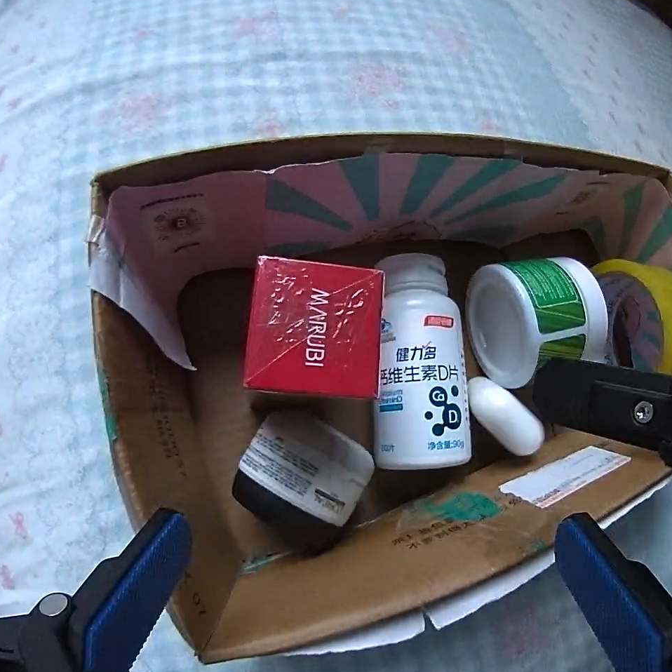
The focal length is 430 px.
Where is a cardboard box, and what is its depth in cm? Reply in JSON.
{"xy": [427, 536], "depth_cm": 17.5}
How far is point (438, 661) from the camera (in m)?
0.226
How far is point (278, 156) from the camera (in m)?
0.140
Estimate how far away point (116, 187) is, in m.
0.122
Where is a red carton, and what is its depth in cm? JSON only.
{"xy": [313, 315], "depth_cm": 12.5}
